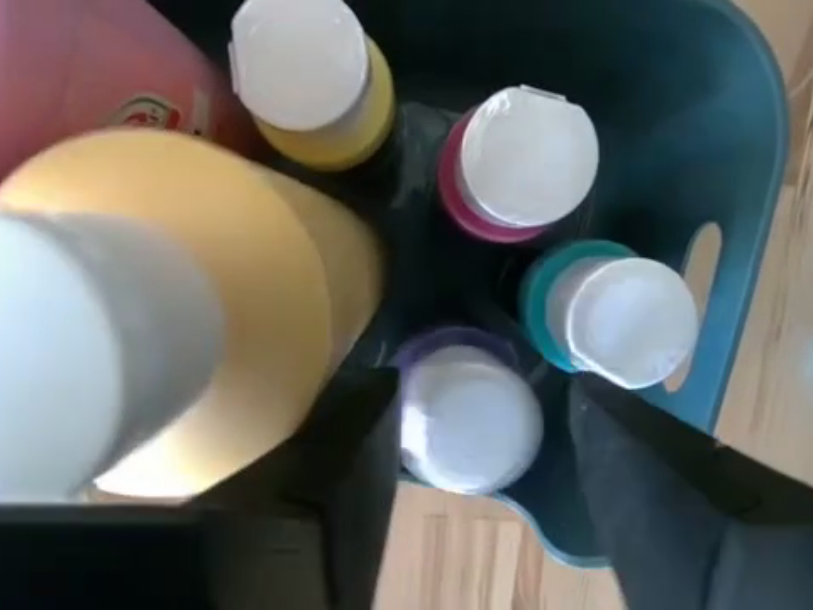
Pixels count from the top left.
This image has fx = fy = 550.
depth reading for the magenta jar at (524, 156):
10.6 centimetres.
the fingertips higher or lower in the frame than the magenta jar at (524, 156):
Lower.
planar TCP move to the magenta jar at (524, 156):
Right 0.6 centimetres, up 4.7 centimetres.
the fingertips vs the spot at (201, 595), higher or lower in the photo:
Higher.
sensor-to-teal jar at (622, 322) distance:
11.1 centimetres.
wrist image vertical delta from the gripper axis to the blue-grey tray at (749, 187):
Up 3.8 centimetres.
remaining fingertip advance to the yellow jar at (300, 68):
1.6 centimetres.
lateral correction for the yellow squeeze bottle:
Left 3.7 centimetres.
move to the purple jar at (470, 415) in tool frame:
Left 0.4 centimetres, down 0.2 centimetres, back 0.1 centimetres.
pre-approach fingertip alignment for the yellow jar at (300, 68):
Left 3.6 centimetres, up 6.3 centimetres.
